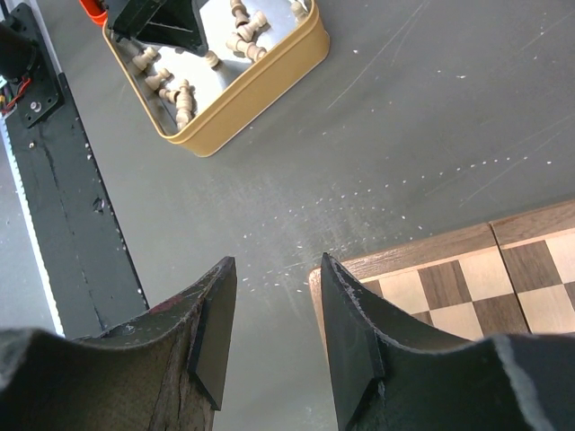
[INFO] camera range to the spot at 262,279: 33.4cm.
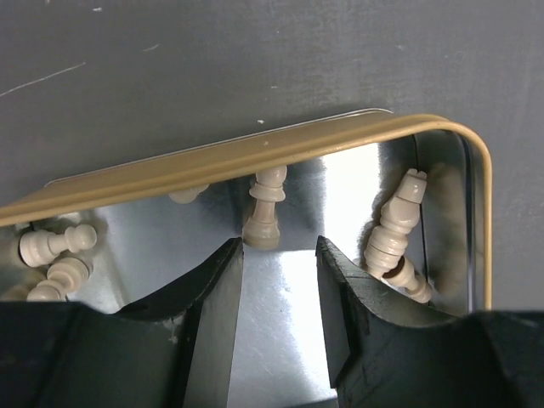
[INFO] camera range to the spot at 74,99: 14.1cm.
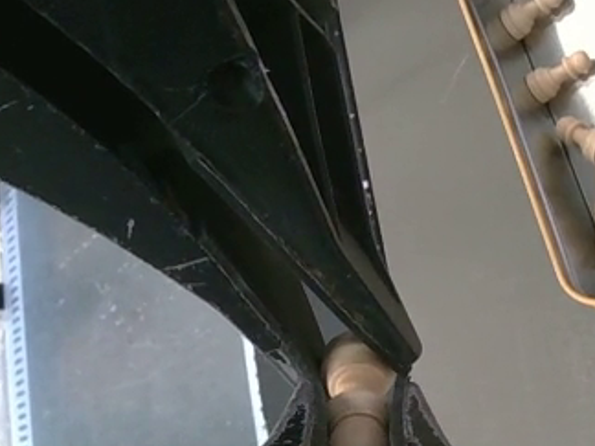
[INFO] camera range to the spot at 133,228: 12.7cm.
